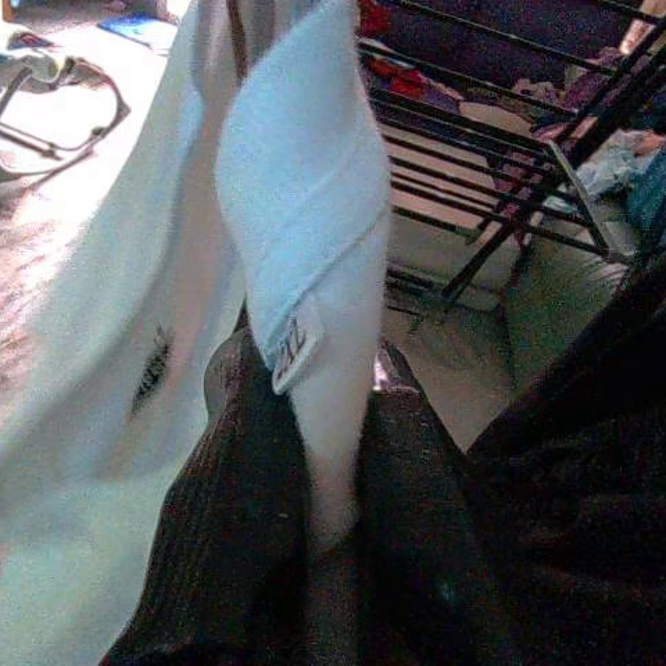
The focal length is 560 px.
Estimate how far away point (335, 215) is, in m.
0.061
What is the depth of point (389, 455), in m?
0.060
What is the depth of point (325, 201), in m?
0.061
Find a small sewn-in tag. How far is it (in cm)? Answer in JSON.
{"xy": [303, 333], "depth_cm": 6.2}
